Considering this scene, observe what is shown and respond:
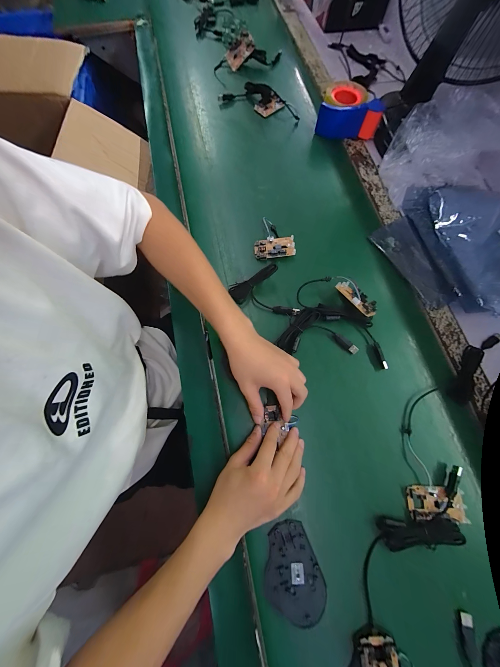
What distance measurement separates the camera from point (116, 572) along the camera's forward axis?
0.93 metres

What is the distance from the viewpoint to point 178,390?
0.53 m

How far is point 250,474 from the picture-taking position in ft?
0.99

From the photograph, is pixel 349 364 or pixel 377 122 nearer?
pixel 349 364

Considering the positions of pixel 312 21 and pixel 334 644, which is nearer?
pixel 334 644

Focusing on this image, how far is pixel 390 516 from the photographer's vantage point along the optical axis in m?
0.35

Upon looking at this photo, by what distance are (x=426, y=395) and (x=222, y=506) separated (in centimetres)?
36.6

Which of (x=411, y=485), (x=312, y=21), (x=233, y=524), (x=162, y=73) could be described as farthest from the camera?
(x=312, y=21)

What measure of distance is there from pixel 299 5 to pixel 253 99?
52.6 centimetres

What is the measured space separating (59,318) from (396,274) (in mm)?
549

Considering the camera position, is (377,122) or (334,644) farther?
(377,122)

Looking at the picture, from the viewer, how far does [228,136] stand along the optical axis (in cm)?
60.7

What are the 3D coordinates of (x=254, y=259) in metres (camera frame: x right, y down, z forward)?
(0.009, -0.149, 0.476)

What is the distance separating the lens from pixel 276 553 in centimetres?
32.6

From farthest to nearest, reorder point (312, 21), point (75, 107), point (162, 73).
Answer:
point (312, 21) → point (162, 73) → point (75, 107)

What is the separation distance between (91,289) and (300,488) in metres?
0.38

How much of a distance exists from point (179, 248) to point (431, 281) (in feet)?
1.57

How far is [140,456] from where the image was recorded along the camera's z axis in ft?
1.50

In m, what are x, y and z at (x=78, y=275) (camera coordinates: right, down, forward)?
(-0.188, -0.063, 0.260)

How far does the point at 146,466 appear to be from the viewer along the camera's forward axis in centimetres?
46.3

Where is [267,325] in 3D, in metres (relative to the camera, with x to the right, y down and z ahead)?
(0.033, -0.016, 0.450)

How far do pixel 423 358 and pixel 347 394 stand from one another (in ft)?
0.52

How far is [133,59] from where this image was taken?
84.3cm
